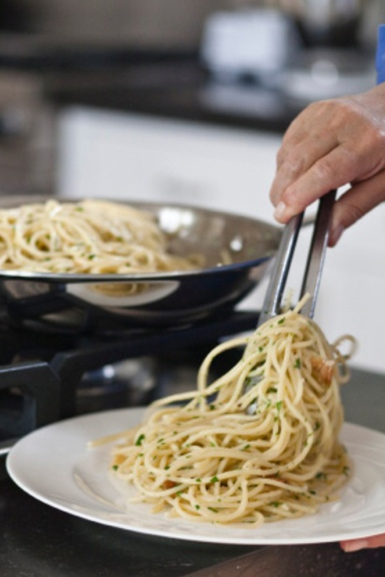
Question: farther from camera: point (183, 210) or point (360, 440)?
Answer: Point (183, 210) is the farther one.

Question: If I'm looking through this camera, how far away is the metal tongs at (286, 263)? No need to be exact.
Answer: The depth is 129 centimeters.

Question: Say the depth of point (77, 326). No need to be exact.
Answer: Maybe 137 centimeters.

Question: At what distance from the camera does point (149, 347) appear? No need to be exact.
Answer: That's 140 centimeters.

Question: If you measured straight from point (77, 326) to the metal tongs at (286, 263) with a ruler, what would you get? No need to be exact.
Answer: That's roughly 18 centimeters.

Question: Determine the distance from point (149, 347) to point (360, 440). No need to be exact.
Answer: Best guess: 18 centimeters.

